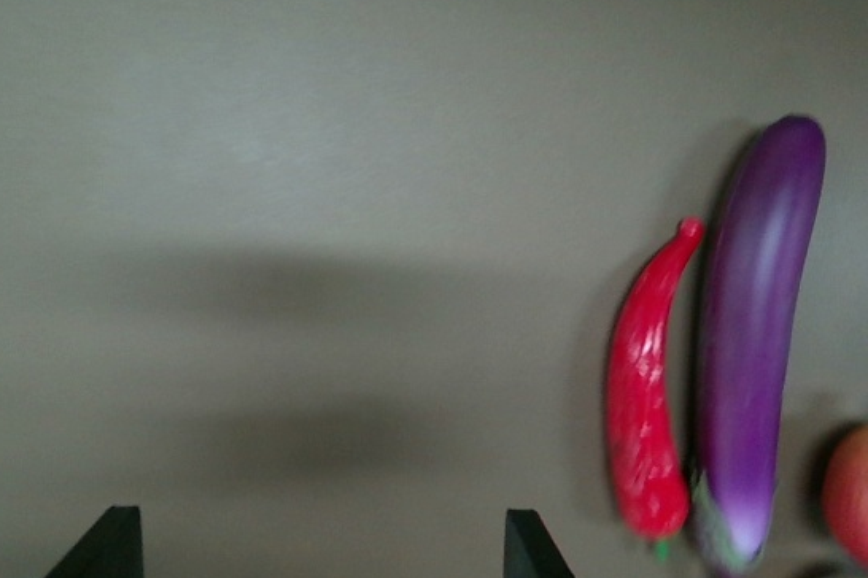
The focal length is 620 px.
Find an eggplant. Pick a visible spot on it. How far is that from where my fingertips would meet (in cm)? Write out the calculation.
Where the fingertips would meet: pixel (325, 520), depth ≈ 16.4 cm
Eggplant: pixel (767, 218), depth ≈ 27.8 cm
Forward = object depth − fingertip depth = 27.8 − 16.4 = 11.4 cm
Right of the fingertips ≈ 19.4 cm
Down from the fingertips ≈ -9.4 cm
Straight-line distance = √(forward² + right² + down²) = √(11.4² + 19.4² + (-9.4)²) = 24.4 cm
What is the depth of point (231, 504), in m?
0.303
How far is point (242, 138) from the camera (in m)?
0.282
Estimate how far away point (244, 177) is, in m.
0.284
